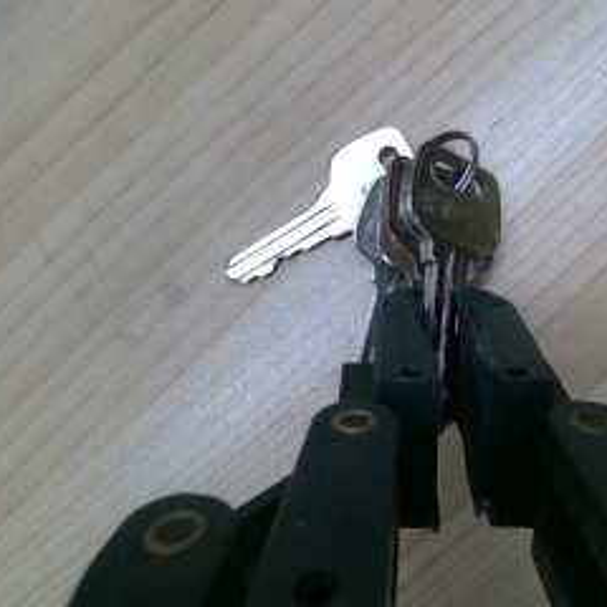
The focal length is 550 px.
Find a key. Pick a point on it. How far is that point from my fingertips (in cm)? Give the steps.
Where the fingertips would meet: at (429, 340), depth ~ 11.4 cm
Key: at (327, 221), depth ~ 12.8 cm
Ahead = object depth - fingertip depth = 12.8 - 11.4 = 1.4 cm
Right of the fingertips ~ -2.2 cm
Down from the fingertips ~ -2.7 cm
Straight-line distance = sqrt(ahead**2 + right**2 + down**2) = sqrt(1.4**2 + (-2.2)**2 + (-2.7)**2) = 3.8 cm
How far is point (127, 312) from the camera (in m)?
0.13
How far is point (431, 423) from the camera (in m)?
0.08
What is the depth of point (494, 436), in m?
0.08
